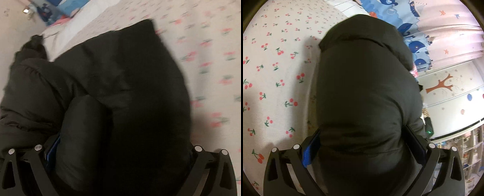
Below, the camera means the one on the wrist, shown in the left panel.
Operator: How far is pixel (x=76, y=10) from me, looking through this camera?
A: 634 mm
B: 226 mm
C: 379 mm
Robot: A
Operator: Could you work out the distance between pixel (x=41, y=165) and pixel (x=128, y=15)?
A: 1344 mm
B: 2823 mm
C: 304 mm
D: 639 mm
Robot: C
Operator: Depth of pixel (x=54, y=28) from the viewer?
A: 1417 mm
B: 656 mm
C: 6623 mm
D: 3064 mm
Robot: B
Operator: Distance between pixel (x=146, y=3) and pixel (x=54, y=28) please
A: 822 mm
B: 259 mm
C: 461 mm
D: 145 mm
Robot: A
Operator: Okay, pixel (x=107, y=25) versus pixel (x=146, y=3): which one's closer to the camera?
A: pixel (x=107, y=25)
B: pixel (x=146, y=3)
Robot: B
Operator: Distance, pixel (x=76, y=10) to pixel (x=107, y=25)?
A: 459 mm
B: 690 mm
C: 1038 mm
D: 305 mm
Robot: B
Operator: What's the camera's distance to pixel (x=128, y=15)?
A: 217 mm
B: 308 mm
Robot: A
